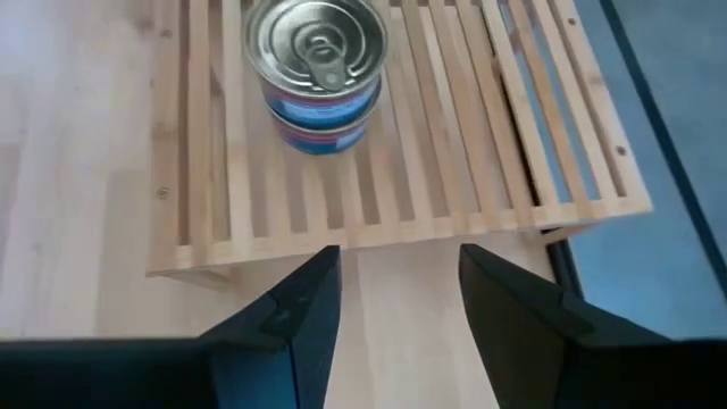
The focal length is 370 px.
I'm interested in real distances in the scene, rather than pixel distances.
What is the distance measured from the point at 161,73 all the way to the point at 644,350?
341 millimetres

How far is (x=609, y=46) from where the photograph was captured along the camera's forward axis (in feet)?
5.145

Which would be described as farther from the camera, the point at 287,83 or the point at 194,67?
the point at 194,67

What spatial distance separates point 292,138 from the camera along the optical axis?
0.274m

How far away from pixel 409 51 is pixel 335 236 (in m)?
0.187

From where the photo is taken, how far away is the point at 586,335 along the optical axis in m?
0.057

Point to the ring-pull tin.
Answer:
(316,68)

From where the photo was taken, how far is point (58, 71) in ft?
1.519

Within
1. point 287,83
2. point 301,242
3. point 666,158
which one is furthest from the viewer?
point 666,158

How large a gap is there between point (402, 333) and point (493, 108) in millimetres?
256

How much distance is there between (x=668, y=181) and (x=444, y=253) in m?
1.435

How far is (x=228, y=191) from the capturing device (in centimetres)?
27.4

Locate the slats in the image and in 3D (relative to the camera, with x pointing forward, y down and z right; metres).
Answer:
(477, 135), at (0.315, -0.059, 0.099)

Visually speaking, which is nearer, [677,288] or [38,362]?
[38,362]

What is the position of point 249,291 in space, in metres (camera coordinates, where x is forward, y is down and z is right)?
(0.410, 0.096, -0.125)

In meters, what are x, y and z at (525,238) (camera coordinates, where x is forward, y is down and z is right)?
(0.465, 0.042, 0.207)

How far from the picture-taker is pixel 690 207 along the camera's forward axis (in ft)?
4.486

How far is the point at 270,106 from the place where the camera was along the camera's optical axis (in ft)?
0.807

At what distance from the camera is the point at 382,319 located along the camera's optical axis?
41.7 centimetres
